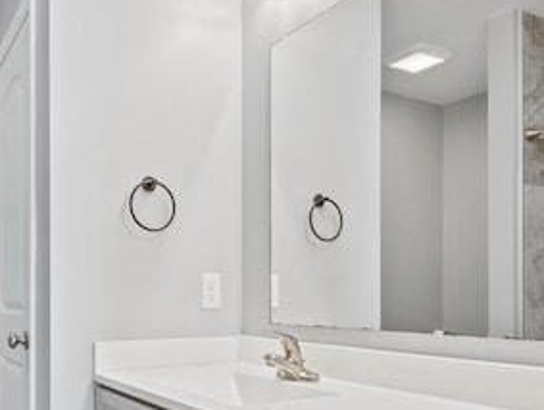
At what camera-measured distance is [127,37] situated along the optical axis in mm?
1848

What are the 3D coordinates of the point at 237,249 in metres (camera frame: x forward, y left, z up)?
(2.03, 0.13, -0.16)

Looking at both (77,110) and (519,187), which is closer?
(519,187)

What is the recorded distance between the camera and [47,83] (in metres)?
1.69

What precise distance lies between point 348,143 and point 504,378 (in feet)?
2.52

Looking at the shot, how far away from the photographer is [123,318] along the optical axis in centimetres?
170

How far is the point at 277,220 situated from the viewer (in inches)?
75.6

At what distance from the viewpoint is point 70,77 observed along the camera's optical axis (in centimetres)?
170

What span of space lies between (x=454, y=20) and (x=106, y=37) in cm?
97

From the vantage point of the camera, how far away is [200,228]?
195 centimetres

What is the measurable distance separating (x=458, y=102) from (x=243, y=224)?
0.81m

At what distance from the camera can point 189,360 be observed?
1.80 metres

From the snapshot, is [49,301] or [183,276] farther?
[183,276]

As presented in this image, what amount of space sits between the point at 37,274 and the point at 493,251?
4.07 feet

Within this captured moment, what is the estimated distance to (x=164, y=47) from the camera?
1.94 meters

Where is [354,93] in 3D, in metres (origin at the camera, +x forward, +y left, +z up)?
(1.76, -0.21, 0.30)

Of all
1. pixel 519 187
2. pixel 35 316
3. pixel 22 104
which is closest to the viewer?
pixel 519 187

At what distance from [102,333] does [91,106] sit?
0.71 meters

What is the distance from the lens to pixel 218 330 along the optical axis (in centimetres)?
193

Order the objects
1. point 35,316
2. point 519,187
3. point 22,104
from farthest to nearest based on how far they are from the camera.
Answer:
point 22,104
point 35,316
point 519,187

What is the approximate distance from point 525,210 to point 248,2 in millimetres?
1259

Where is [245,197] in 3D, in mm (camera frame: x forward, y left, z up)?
(2055, 107, 22)

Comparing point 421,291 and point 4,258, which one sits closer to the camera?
point 421,291
